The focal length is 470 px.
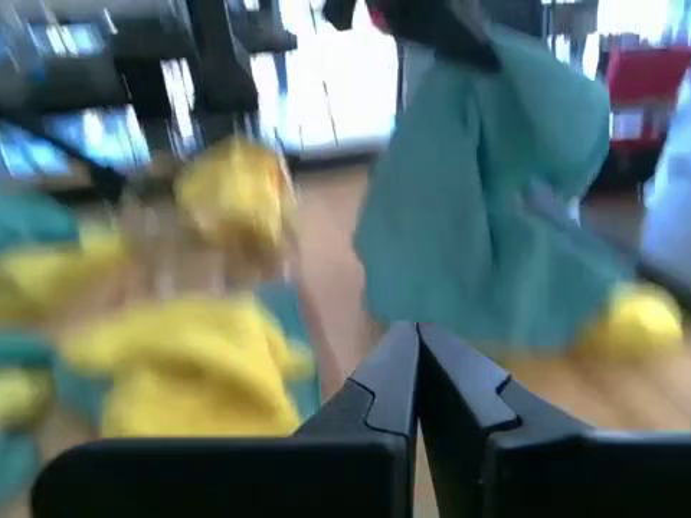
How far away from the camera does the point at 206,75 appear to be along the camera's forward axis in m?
0.595

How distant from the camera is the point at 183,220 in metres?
0.596

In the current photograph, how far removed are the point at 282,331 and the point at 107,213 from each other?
14.76 inches

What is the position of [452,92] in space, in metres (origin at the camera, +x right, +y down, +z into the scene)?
(0.080, -0.123, 0.341)

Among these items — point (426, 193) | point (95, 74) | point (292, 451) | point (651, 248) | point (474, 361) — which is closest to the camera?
point (292, 451)

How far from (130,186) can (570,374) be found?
592mm

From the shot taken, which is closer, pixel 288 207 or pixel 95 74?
pixel 288 207

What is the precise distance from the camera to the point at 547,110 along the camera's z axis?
326mm

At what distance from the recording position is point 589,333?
378 mm

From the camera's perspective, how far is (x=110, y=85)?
103.1 cm

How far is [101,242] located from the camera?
53.0cm

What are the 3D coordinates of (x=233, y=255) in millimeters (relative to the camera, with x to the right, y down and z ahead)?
(-126, -4, 544)

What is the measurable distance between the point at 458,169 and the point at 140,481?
34.4 cm

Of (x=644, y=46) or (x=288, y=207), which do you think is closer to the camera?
(x=288, y=207)

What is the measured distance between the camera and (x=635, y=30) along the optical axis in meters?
2.677

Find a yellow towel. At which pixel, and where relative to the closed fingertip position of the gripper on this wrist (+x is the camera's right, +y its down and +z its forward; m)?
(641, 320), offset (0.224, 0.031, 0.257)

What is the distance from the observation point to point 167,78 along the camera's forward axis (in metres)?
1.028

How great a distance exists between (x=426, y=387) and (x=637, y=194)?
9.878ft
